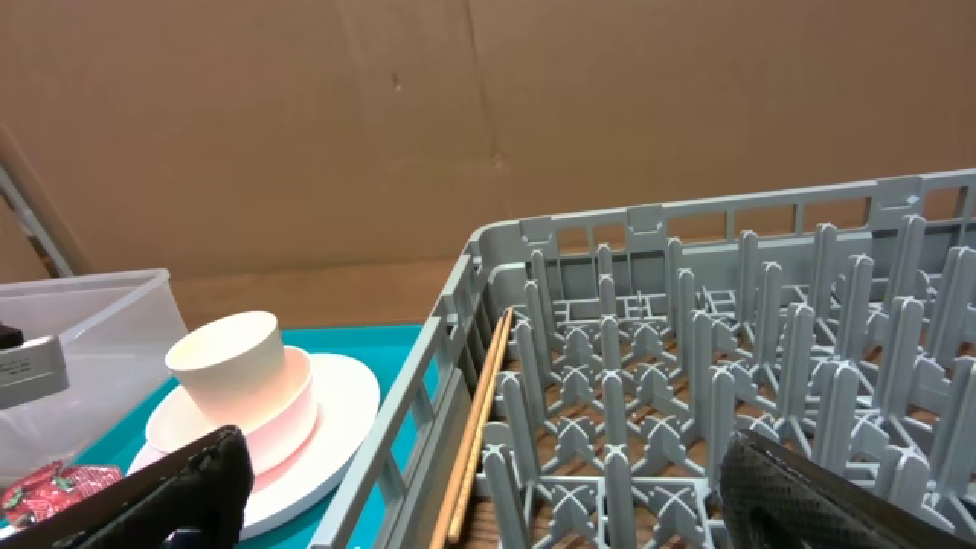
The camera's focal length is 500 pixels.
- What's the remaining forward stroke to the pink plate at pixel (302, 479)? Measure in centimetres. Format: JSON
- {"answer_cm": 17.2}
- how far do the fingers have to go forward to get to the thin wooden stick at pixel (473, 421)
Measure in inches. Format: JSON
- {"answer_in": 7.5}
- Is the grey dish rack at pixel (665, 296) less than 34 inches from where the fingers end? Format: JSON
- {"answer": true}
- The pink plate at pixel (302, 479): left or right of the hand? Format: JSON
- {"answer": "left"}
